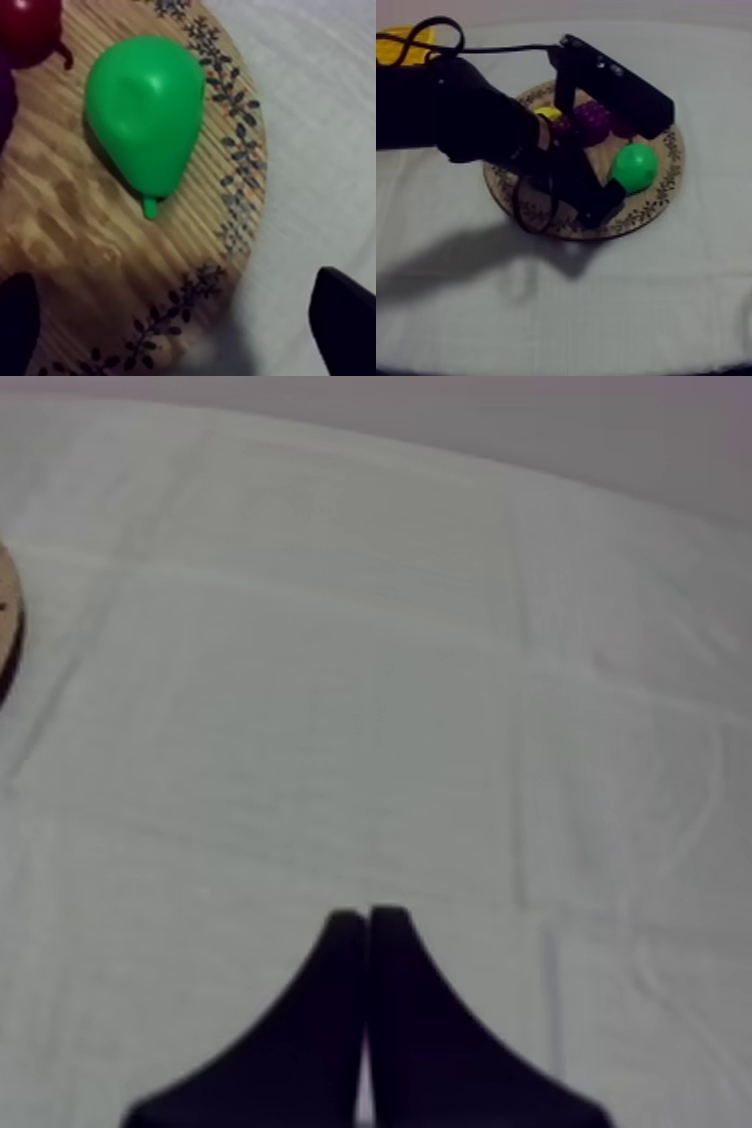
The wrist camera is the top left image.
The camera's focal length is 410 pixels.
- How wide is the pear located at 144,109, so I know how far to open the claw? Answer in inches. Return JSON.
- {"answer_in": 2.4}
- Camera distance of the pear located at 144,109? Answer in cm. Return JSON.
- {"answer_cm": 19.7}
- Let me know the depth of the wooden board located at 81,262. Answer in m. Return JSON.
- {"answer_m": 0.244}
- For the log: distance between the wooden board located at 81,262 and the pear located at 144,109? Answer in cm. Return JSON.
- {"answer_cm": 10.4}
